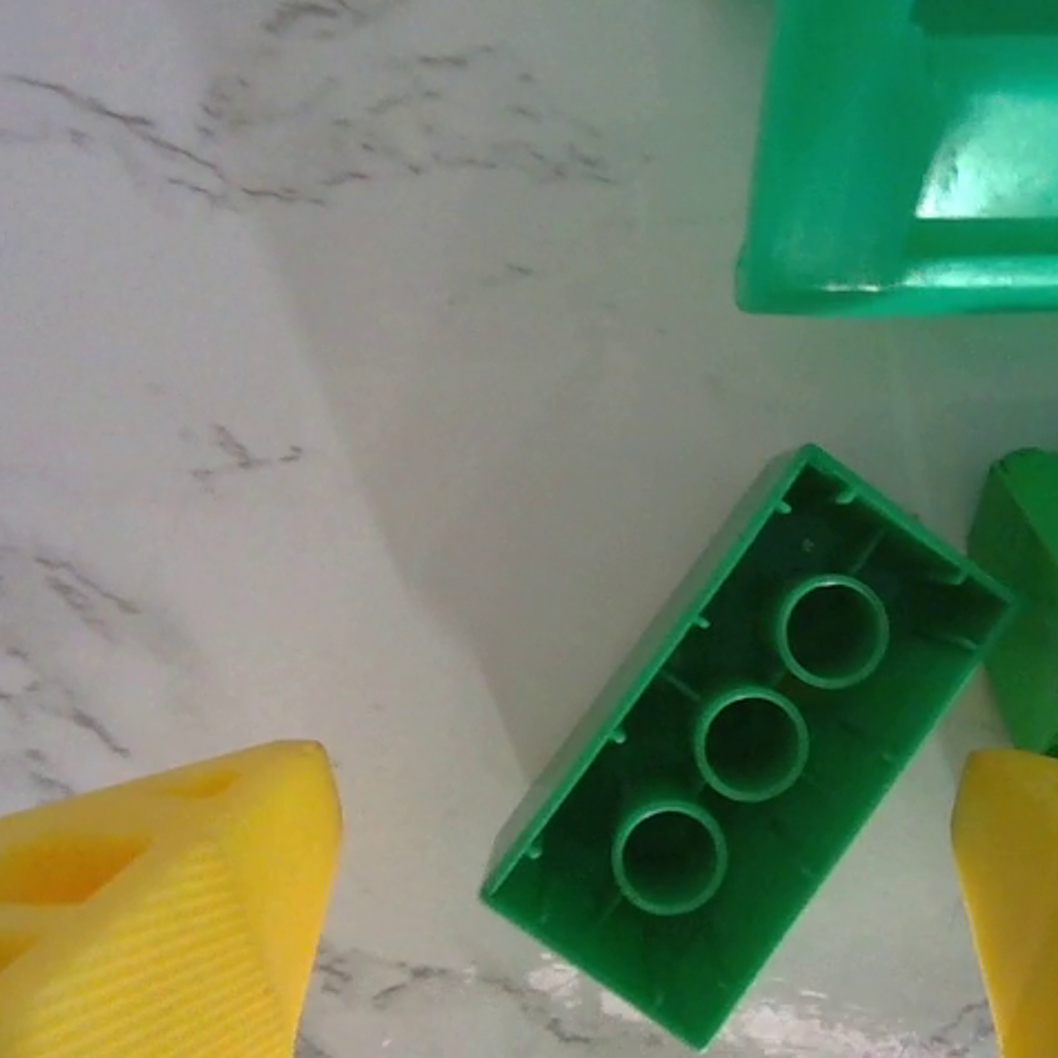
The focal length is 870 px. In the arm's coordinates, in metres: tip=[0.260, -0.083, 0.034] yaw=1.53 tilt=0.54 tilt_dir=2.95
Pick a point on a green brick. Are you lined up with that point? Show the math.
Green brick: pixel (692, 814)
Where the gripper would land: (640, 773)
Error right in the picture ≈ 0.006 m
Error up in the picture ≈ -0.003 m
Picture right, in the arm's axes = (cos(yaw), sin(yaw)) = (cos(1.53), sin(1.53)) = (0.041, 0.999)
Picture up, in the arm's axes = (-sin(yaw), cos(yaw)) = (-0.999, 0.041)
Move = error right × picture right + error up × picture up = 0.006 × (0.041, 0.999) + (-0.003) × (-0.999, 0.041) = (0.003, 0.006) m
New position = tip + move = (0.260, -0.083) + (0.003, 0.006) = (0.263, -0.077) m
Distance to move = √(0.003² + 0.006²) = 0.007 m
Lined up (within 0.02 m)? 0.007 < 0.02, so yes
